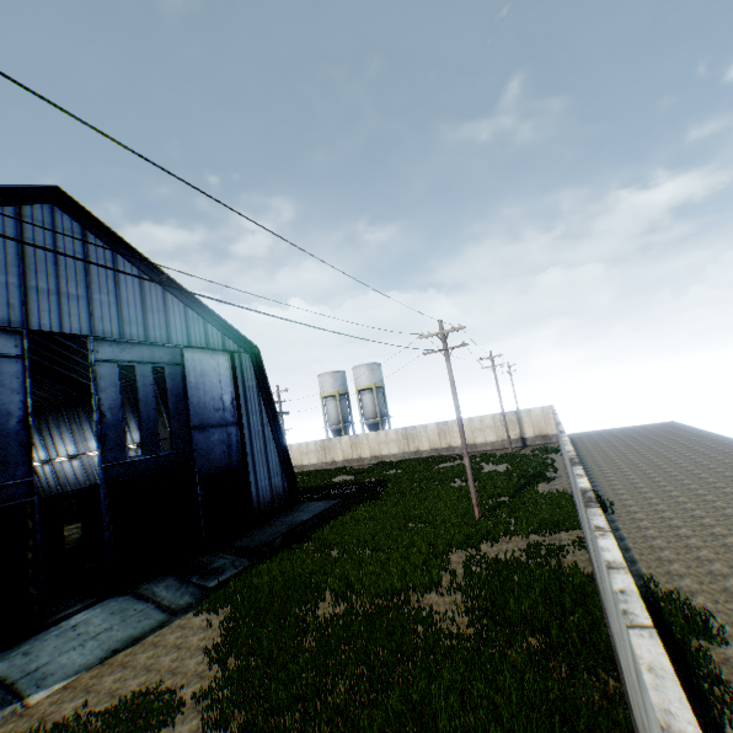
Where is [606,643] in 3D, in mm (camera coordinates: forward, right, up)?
(8367, 5170, -5970)

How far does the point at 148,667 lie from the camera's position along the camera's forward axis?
449 inches

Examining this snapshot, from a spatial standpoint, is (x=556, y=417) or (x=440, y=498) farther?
(x=556, y=417)

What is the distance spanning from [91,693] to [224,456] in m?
12.5

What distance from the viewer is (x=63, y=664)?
12.0 m

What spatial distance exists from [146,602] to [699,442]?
115 feet

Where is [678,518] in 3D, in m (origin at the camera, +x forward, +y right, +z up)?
(15.13, 12.19, -5.96)

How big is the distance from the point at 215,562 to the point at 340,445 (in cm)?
3034

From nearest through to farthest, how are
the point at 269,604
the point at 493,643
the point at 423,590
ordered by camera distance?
the point at 493,643, the point at 423,590, the point at 269,604

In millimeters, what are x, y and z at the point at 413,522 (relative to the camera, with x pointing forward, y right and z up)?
(19785, 2396, -7856)

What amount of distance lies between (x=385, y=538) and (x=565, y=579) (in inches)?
342

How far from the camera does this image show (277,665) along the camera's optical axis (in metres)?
9.98

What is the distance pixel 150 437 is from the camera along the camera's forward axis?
18.6 m

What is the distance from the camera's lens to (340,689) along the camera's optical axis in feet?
29.1

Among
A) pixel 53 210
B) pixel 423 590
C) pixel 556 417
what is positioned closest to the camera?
pixel 423 590

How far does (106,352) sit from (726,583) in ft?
75.8

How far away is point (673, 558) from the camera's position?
12097mm

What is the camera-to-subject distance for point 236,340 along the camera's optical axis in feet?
83.5

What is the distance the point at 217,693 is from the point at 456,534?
10.4m

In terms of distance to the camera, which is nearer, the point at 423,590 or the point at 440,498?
the point at 423,590

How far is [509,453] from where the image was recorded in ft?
120

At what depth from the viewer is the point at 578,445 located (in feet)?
115
